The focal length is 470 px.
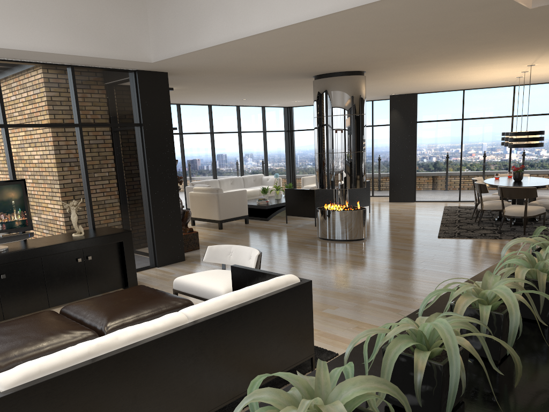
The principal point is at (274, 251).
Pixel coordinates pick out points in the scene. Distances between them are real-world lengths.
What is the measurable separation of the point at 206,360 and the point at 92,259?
340cm

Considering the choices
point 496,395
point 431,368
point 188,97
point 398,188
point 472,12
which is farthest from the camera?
point 398,188

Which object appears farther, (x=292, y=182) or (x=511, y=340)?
(x=292, y=182)

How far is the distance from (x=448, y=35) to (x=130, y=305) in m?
4.32

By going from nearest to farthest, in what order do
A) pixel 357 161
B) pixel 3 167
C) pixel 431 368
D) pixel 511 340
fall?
pixel 431 368 → pixel 511 340 → pixel 3 167 → pixel 357 161

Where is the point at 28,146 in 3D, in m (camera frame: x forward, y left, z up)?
(5.56, 2.89, 1.23)

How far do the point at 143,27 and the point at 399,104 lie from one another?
7.93 m

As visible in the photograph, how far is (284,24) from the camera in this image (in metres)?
4.36

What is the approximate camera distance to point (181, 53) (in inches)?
214

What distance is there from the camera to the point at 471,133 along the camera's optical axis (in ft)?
38.2

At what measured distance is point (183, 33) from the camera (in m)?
5.35

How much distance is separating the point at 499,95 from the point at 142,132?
29.0 feet

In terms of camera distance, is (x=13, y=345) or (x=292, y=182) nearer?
(x=13, y=345)

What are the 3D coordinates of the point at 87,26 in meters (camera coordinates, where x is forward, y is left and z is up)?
(5.24, 2.07, 2.49)

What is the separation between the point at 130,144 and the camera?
6.49 m

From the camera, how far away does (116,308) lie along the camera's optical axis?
3.75 m

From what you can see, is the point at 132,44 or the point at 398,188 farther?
the point at 398,188

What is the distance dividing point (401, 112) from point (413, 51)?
6.28 metres

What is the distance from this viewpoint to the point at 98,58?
5412mm

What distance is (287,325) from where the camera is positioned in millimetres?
3181

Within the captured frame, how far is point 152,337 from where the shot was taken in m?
2.45

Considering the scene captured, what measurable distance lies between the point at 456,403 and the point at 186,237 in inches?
275

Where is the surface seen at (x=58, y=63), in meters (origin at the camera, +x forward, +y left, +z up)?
(5.64, 2.57, 2.24)
